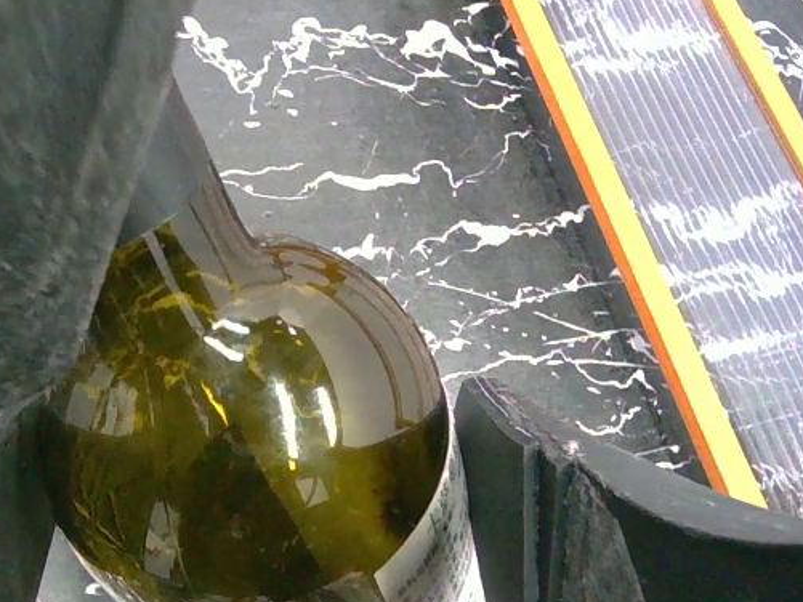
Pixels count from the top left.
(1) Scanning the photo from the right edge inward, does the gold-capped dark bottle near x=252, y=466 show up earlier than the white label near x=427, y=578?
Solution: no
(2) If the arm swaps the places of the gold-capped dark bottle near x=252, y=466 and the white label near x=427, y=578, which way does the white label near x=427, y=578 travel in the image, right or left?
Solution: left
